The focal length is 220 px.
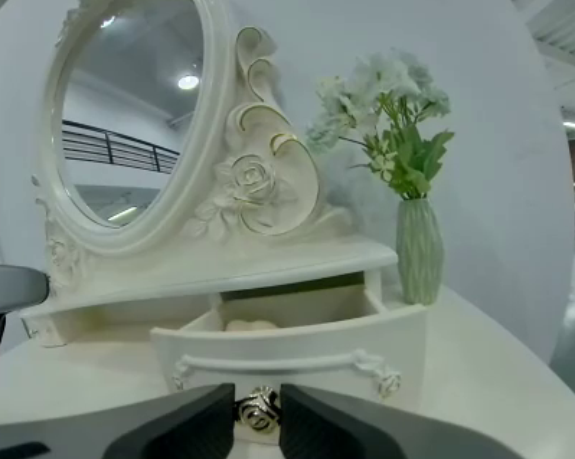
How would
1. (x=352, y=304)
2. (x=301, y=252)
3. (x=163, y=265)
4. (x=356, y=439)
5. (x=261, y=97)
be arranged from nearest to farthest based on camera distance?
(x=356, y=439), (x=352, y=304), (x=301, y=252), (x=261, y=97), (x=163, y=265)

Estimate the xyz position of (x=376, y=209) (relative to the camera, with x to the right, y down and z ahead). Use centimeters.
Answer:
(13.5, -3.3, 33.0)

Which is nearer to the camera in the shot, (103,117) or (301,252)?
(301,252)

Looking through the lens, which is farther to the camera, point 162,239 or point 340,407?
point 162,239

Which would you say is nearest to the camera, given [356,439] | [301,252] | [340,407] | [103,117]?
[356,439]

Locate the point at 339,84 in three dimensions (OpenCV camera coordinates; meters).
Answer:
(0.051, -0.140, 0.198)

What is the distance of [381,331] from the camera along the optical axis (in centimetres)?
9.5

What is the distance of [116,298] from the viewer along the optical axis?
0.211m

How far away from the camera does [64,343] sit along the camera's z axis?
259 mm

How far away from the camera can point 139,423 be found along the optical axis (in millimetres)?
43

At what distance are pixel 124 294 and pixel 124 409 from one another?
20.9cm

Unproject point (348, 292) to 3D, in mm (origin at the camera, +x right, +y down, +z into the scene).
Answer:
(51, 51, 173)

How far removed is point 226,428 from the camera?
72mm

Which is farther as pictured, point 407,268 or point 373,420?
point 407,268

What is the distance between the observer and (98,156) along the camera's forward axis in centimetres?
327.7

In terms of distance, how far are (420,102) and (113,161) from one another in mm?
5012

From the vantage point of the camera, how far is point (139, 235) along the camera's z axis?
1.027 ft

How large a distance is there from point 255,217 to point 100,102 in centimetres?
502.6

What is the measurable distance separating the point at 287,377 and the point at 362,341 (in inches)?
1.64

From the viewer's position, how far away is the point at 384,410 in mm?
62

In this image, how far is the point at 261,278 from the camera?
0.161 metres

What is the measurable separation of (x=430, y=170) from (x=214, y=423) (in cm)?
26.9

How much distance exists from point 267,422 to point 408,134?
25.8cm
